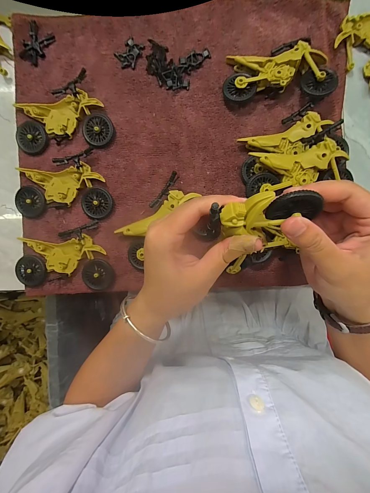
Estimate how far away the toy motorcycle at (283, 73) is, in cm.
25.9
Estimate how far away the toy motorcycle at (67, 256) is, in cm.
28.3
